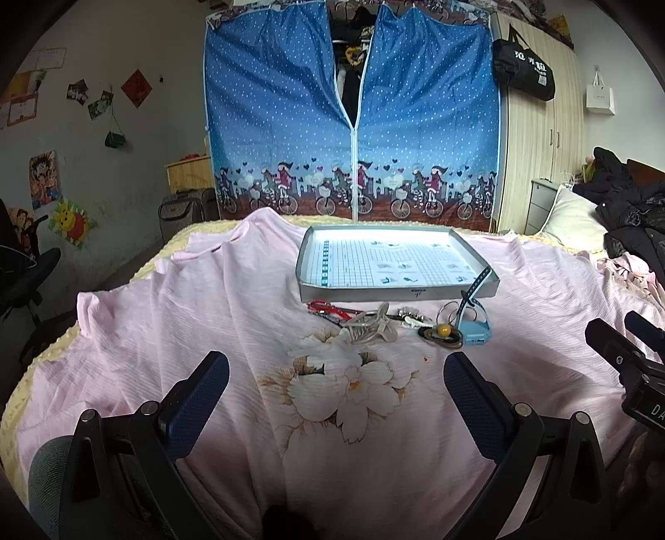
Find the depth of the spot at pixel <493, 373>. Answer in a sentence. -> Looking through the camera, the spot at pixel <493, 373> is about 23.2 cm away.
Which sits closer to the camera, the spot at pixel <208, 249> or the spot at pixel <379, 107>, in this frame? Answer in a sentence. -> The spot at pixel <208, 249> and the spot at pixel <379, 107> differ in depth, and the closer of them is the spot at pixel <208, 249>.
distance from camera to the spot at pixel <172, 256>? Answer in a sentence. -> The scene depth at the spot at pixel <172, 256> is 54.3 cm.
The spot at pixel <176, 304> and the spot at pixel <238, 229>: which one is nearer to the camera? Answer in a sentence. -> Between the spot at pixel <176, 304> and the spot at pixel <238, 229>, the one more in the foreground is the spot at pixel <176, 304>.
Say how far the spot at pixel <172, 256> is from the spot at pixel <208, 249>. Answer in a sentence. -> Between the spot at pixel <172, 256> and the spot at pixel <208, 249>, the distance is 10.8 cm.
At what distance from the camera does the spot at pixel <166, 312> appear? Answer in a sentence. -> In this image, the depth of the spot at pixel <166, 312> is roughly 29.2 cm.
